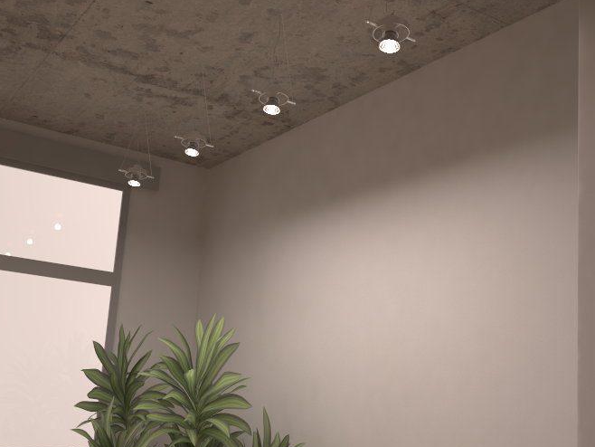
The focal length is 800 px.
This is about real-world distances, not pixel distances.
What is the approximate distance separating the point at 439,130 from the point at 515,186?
625 mm

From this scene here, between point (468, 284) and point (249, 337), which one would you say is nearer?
point (468, 284)

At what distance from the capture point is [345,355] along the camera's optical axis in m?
4.21

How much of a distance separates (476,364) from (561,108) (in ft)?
3.69

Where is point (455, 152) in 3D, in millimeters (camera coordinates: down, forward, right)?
(-334, 3780, 745)

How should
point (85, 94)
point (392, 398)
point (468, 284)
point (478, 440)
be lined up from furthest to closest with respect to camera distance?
point (85, 94)
point (392, 398)
point (468, 284)
point (478, 440)

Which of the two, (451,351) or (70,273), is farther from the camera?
(70,273)

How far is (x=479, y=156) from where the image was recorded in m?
3.63

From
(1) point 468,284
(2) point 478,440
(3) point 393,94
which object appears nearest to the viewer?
(2) point 478,440

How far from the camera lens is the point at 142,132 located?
5.43m

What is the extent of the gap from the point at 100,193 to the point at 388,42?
10.7 feet

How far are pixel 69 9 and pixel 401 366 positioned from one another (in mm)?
2306

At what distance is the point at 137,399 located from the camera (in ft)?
16.3

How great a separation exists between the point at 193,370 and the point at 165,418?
0.31m

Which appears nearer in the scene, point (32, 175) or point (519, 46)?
point (519, 46)

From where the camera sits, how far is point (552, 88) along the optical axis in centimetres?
334

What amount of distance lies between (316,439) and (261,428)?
1.94 ft

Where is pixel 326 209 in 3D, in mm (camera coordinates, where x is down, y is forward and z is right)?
(-80, 4629, 170)

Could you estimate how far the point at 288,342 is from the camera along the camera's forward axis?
471cm

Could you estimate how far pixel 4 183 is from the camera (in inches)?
208

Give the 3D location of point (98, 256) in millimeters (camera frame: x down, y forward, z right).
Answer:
(231, 5541, -1382)

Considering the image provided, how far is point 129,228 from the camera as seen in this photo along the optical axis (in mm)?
5704

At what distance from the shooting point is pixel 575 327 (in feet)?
9.87
